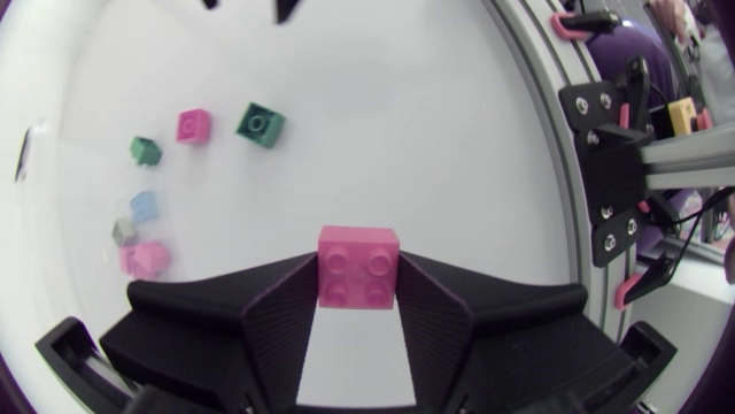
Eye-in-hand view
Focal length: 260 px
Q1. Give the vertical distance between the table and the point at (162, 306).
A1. It's 180 mm up.

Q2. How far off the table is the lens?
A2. The camera is at 212 mm.

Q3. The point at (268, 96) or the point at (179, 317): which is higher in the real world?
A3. It's the point at (179, 317).

